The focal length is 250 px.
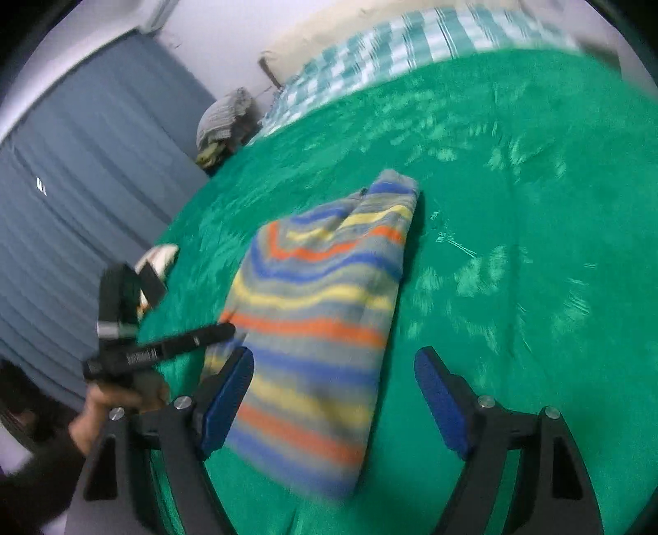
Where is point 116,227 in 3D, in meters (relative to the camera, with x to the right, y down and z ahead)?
(-1.571, -0.402, 1.324)

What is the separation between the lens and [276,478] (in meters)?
0.131

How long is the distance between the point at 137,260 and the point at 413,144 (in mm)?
1975

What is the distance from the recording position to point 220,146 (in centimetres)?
180.8

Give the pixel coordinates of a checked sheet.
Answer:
[411,45]

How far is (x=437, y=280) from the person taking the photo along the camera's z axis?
0.154m

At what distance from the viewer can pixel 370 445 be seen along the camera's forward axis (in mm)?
120

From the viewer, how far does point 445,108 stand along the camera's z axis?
271 mm

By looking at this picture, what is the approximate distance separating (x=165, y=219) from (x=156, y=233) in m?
0.123

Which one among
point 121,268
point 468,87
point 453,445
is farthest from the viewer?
point 468,87

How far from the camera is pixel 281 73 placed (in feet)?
4.201

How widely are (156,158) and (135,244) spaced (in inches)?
26.50

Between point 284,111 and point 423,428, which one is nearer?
point 423,428

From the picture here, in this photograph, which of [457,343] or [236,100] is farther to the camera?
[236,100]

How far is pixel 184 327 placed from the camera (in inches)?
13.26

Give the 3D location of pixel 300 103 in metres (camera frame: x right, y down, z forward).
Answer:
(-0.160, -0.910, 1.050)

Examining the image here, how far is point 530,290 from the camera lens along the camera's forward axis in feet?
0.365

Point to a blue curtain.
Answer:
[82,165]

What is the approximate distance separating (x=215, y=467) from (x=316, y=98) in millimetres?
1281
